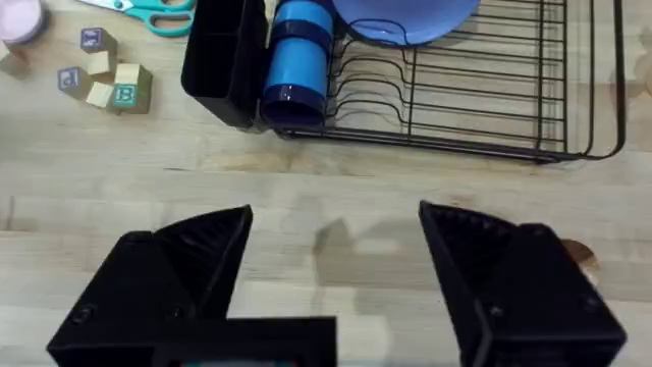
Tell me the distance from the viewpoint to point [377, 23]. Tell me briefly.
47.4 cm, roughly.
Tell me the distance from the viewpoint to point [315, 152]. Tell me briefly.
48.8 cm, roughly.
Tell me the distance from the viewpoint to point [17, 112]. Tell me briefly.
51.9 cm, roughly.
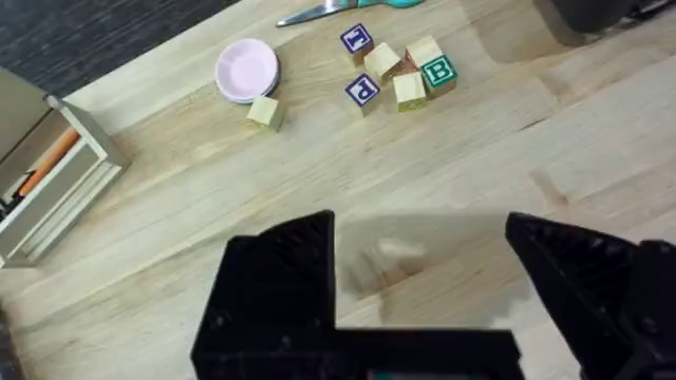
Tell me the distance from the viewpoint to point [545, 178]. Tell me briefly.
39.9 cm, roughly.
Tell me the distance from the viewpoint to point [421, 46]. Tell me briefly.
41.8 cm, roughly.
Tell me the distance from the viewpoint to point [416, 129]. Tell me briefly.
43.4 cm, roughly.
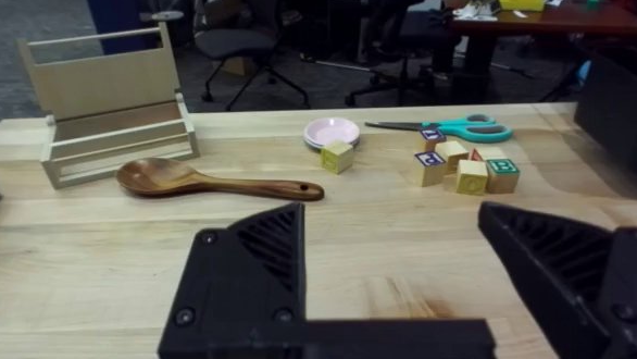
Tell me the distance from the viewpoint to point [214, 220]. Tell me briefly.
44.5 cm, roughly.
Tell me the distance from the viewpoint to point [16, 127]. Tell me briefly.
62.9 cm, roughly.
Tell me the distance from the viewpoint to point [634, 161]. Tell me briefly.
44.9 cm, roughly.
